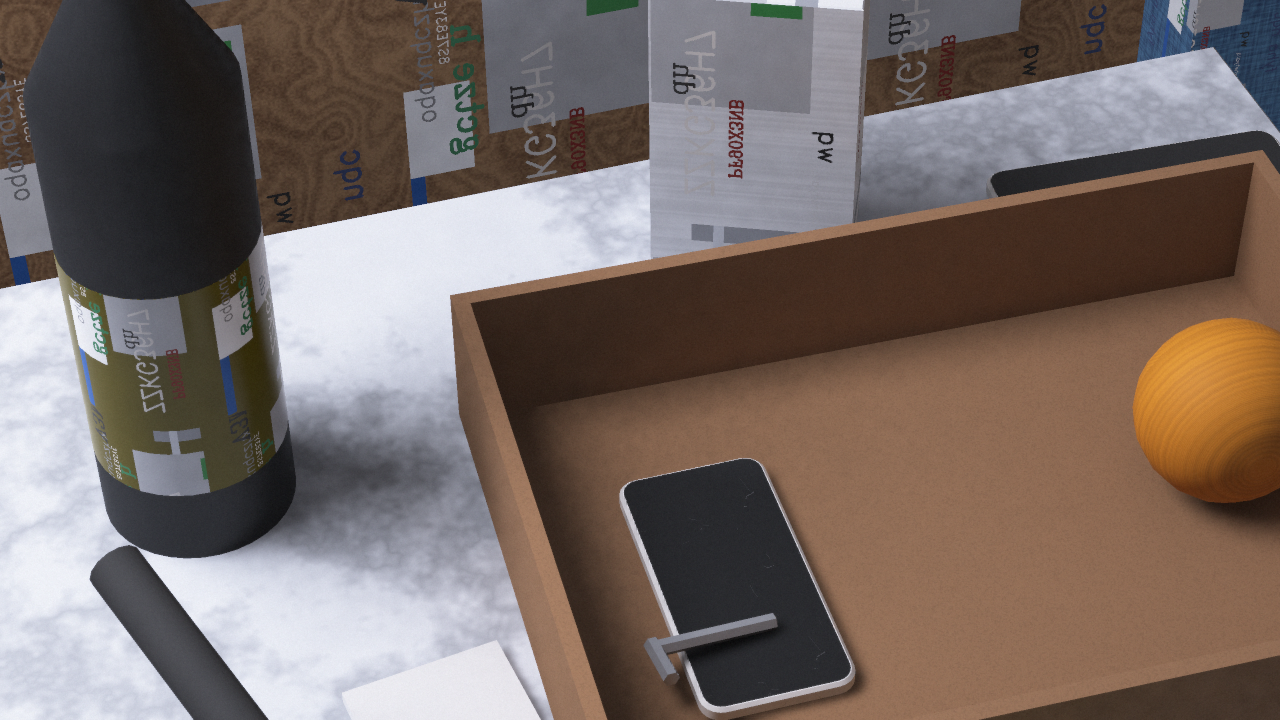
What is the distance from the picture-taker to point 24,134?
145.2 centimetres

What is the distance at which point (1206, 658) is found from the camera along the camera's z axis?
1095 millimetres

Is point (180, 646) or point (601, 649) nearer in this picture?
point (180, 646)

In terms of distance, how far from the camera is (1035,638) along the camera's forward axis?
1.20 meters

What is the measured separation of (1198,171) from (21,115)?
23.78 inches

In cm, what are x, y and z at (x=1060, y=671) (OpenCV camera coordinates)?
(18.0, 13.4, 118.5)

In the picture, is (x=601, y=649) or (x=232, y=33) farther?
(x=232, y=33)

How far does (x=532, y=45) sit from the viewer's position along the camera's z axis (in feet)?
4.96

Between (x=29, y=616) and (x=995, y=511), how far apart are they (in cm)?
43.5

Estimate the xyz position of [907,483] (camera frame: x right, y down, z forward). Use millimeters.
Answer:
(123, 57, 1270)

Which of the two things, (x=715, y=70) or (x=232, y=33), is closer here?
(x=715, y=70)

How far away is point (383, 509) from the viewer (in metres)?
1.26

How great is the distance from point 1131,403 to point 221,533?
430 mm

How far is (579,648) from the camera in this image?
3.616 ft

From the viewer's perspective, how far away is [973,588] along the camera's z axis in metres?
1.22

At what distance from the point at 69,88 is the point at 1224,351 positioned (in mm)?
507

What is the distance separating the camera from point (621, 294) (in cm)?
127.7
